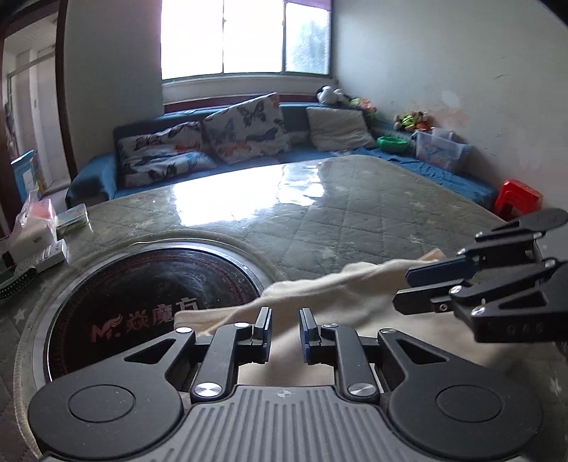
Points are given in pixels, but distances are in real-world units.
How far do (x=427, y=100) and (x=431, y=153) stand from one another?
1.997 ft

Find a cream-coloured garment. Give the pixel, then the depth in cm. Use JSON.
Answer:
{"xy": [341, 299], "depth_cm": 20.9}

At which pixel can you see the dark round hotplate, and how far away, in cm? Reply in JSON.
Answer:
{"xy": [142, 288], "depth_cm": 25.7}

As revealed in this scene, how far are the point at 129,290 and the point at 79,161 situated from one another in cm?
202.8

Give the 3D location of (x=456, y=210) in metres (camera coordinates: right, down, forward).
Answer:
(0.325, -0.076, 0.426)

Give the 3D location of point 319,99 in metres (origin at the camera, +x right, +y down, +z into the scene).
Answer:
(0.334, -1.500, 2.312)

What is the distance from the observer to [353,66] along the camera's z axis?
2.481 meters

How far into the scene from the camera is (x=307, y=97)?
2546mm

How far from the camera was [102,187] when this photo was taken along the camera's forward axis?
3.400ft

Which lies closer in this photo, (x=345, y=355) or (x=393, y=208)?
(x=345, y=355)

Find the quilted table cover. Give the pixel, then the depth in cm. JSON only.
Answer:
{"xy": [355, 213], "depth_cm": 39.2}

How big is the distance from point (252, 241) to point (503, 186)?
72.24 inches

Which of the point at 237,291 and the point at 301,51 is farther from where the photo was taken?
the point at 301,51

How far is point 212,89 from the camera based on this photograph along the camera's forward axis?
2269 millimetres

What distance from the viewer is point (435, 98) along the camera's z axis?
1800mm

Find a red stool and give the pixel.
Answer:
(518,199)

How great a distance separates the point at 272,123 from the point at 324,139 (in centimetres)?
49.1

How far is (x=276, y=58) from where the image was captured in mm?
2489

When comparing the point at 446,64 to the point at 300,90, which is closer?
the point at 446,64

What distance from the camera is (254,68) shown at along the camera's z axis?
2453 millimetres

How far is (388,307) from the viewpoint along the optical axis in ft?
0.672
